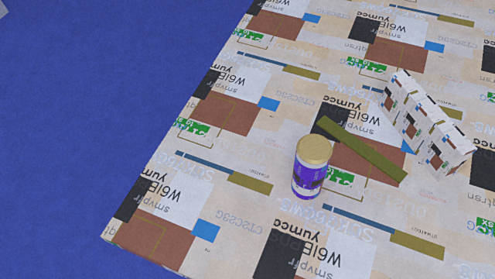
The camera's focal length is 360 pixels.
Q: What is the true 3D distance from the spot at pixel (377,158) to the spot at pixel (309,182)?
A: 6.8 inches
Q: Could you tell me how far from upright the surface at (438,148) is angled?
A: 0 deg
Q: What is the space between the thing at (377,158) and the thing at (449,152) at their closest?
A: 1.5 inches
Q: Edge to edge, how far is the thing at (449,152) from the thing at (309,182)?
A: 7.5 inches
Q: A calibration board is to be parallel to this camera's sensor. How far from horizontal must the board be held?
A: 33 deg
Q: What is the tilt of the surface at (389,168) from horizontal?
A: 1 deg
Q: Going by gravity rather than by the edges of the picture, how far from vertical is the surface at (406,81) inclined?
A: 90 deg
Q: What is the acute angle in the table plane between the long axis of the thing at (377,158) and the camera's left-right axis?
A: 45 deg
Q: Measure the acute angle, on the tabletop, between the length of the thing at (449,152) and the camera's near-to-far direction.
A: 19 deg
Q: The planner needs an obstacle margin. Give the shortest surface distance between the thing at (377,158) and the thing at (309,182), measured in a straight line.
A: 3.7 inches
